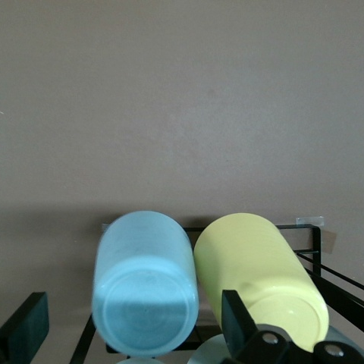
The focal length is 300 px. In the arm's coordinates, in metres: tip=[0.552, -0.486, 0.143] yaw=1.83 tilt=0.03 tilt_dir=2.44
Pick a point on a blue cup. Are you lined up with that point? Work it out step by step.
Blue cup: at (145, 284)
Where the gripper would land: (136, 296)
Gap right in the picture ≈ 0.005 m
Gap up in the picture ≈ 0.008 m
Picture right, in the arm's axes = (cos(yaw), sin(yaw)) = (cos(1.83), sin(1.83)) = (-0.256, 0.967)
Picture up, in the arm's axes = (-sin(yaw), cos(yaw)) = (-0.967, -0.256)
Move = gap right × picture right + gap up × picture up = 0.005 × (-0.256, 0.967) + 0.008 × (-0.967, -0.256) = (-0.009, 0.003) m
New position = tip + move = (0.552, -0.486) + (-0.009, 0.003) = (0.543, -0.483) m
Length of the move = √((-0.009)² + 0.003²) = 0.009 m
Lined up (within 0.02 m)? 0.009 < 0.02, so yes
